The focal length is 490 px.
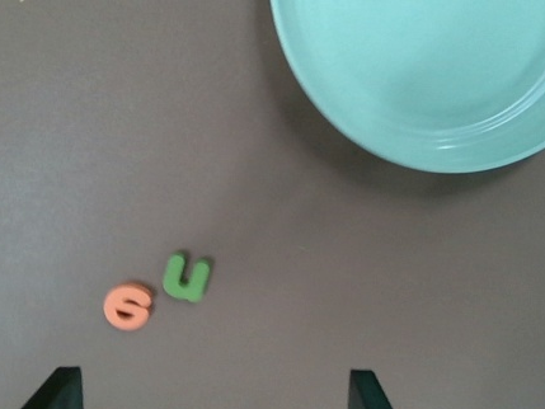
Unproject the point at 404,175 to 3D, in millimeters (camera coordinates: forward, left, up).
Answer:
(287, -76, 16)

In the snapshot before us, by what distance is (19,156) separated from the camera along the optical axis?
0.861 ft

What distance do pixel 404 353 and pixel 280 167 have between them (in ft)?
0.459

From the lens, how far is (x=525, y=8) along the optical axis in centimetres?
27.2

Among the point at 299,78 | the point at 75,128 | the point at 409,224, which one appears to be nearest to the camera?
the point at 299,78

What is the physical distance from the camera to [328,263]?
29.1cm

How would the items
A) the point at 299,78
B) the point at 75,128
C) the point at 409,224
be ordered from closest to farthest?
the point at 299,78
the point at 75,128
the point at 409,224

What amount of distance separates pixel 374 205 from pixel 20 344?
0.221 m

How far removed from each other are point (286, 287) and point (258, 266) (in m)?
0.021

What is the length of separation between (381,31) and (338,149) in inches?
2.63

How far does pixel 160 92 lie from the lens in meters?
0.265

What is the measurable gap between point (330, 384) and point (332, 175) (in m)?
0.129

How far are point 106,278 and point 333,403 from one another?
158mm

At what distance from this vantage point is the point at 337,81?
0.854 ft

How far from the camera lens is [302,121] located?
0.905 feet

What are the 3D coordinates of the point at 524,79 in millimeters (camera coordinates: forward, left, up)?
(278, -140, 70)

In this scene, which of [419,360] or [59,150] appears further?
[419,360]

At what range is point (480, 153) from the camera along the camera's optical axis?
273mm

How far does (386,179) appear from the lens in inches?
11.27

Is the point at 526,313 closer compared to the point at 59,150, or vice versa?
the point at 59,150

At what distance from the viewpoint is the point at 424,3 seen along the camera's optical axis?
266 mm

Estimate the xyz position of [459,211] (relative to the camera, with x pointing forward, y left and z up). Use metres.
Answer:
(0.294, -0.110, -0.004)

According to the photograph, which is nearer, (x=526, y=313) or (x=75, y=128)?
(x=75, y=128)
